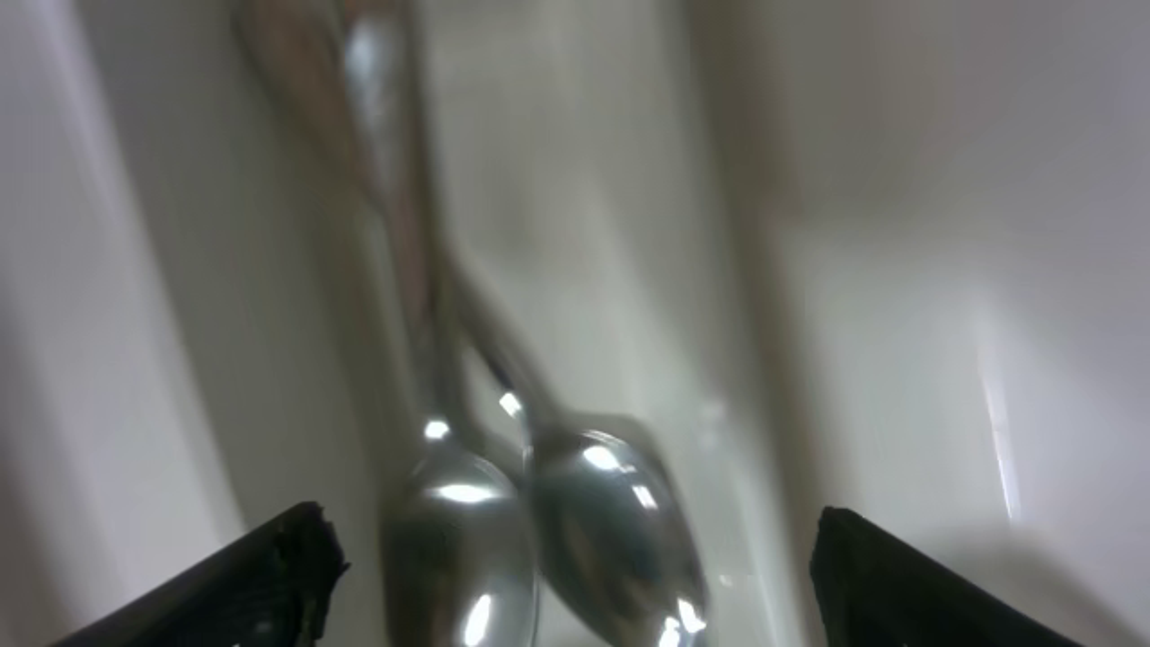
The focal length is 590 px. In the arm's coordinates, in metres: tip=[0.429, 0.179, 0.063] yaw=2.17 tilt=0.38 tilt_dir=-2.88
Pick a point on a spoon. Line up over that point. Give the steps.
Spoon: at (617, 545)
Spot straight below the gripper: (539, 428)
Offset right in the image: about 0.020 m
Offset up in the image: about -0.032 m
Image right, in the arm's axes = (cos(yaw), sin(yaw)) = (cos(2.17), sin(2.17)) = (-0.564, 0.826)
Image up, in the arm's axes = (-sin(yaw), cos(yaw)) = (-0.826, -0.564)
Move = offset right * image right + offset up * image up = 0.020 * (-0.564, 0.826) + (-0.032) * (-0.826, -0.564) = (0.015, 0.035) m
Target = tip + move = (0.429, 0.179) + (0.015, 0.035) = (0.444, 0.214) m
Distance to move = sqrt(0.015^2 + 0.035^2) = 0.038 m
Lined up to begin with (within 0.02 m)? 0.038 >= 0.02, so no
